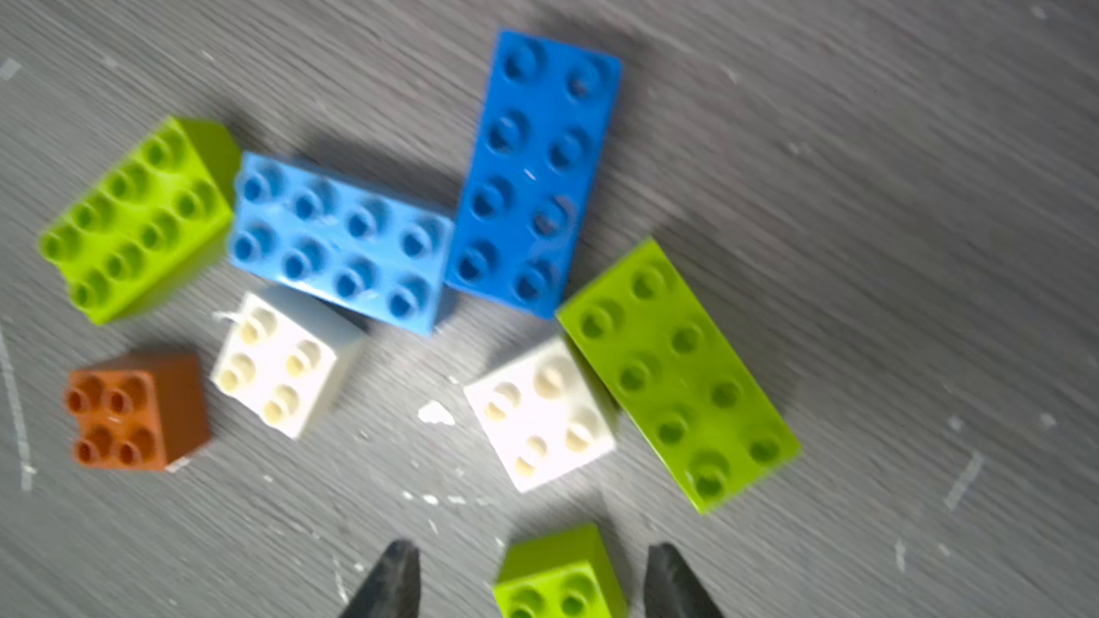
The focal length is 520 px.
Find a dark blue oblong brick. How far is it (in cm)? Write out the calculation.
Position in the image: (534, 174)
Edge pixels: (471, 159), (590, 190)
Span in pixels = sqrt((590 - 471)^2 + (190 - 159)^2) = 123 px
True span: about 3.1 cm
Depth = focal length * true span / span in pixels = 520 * 3.1 / 123 = 13.1 cm
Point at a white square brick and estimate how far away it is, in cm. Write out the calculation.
Position in the image: (539, 412)
Edge pixels: (515, 358), (577, 467)
Span in pixels = sqrt((577 - 515)^2 + (467 - 358)^2) = 125 px
True span: about 3.2 cm
Depth = focal length * true span / span in pixels = 520 * 3.2 / 125 = 13.3 cm
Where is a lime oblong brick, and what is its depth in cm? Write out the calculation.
Position in the image: (678, 377)
Edge pixels: (601, 274), (754, 482)
Span in pixels = sqrt((754 - 601)^2 + (482 - 274)^2) = 258 px
True span: about 6.0 cm
Depth = focal length * true span / span in pixels = 520 * 6.0 / 258 = 12.1 cm
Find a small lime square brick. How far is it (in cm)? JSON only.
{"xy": [563, 613], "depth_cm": 14.2}
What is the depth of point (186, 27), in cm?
16.1
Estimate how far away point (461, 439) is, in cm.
16.5
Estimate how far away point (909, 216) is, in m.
0.132
